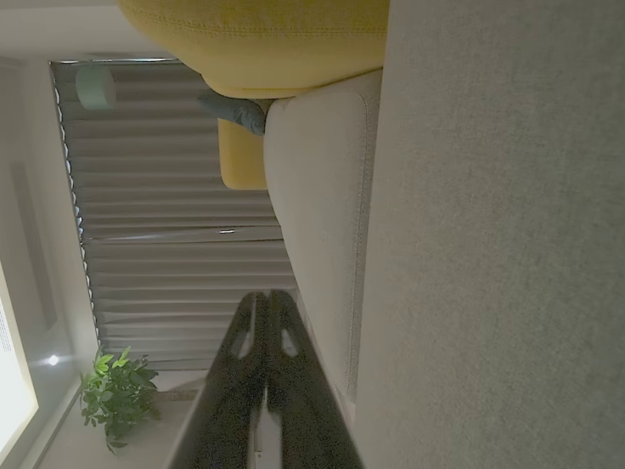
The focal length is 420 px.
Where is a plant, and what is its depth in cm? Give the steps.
Pixel: (121, 388)
Endpoints: (85, 420), (150, 369)
Apparent span = sqrt((150 - 85)^2 + (420 - 369)^2) = 83 px
True span: about 70.0 cm
Distance from the camera = focal length * true span / apparent span = 420 * 70.0 / 83 = 354.2 cm
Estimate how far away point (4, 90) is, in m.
3.210
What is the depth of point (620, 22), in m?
0.127
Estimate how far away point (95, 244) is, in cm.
399.0
